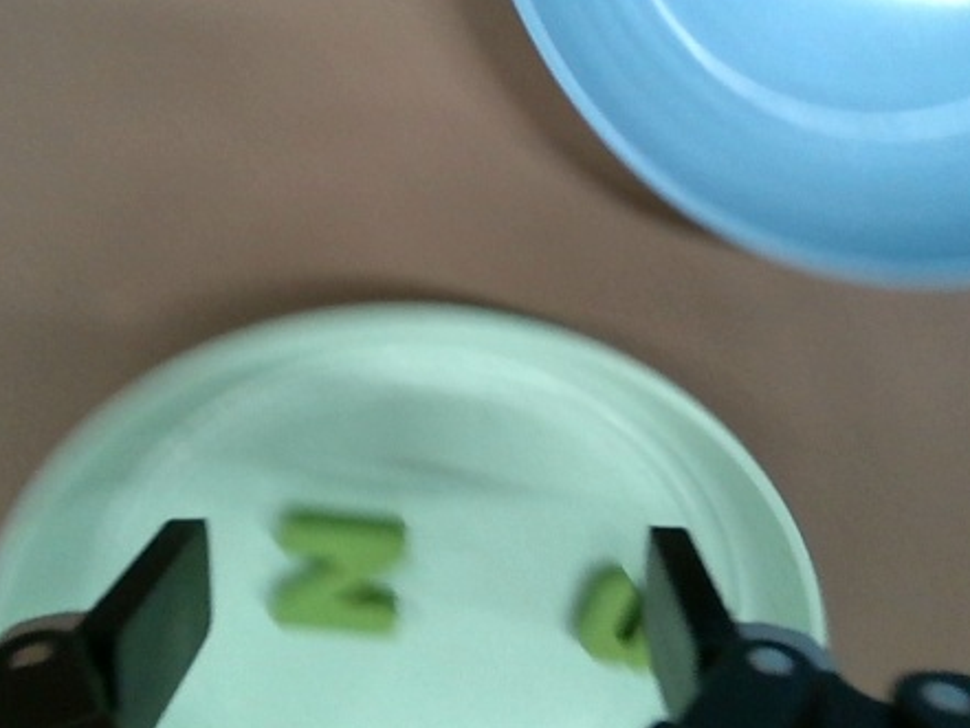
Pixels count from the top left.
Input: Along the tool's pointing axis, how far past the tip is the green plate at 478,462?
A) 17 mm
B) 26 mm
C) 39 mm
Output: C)
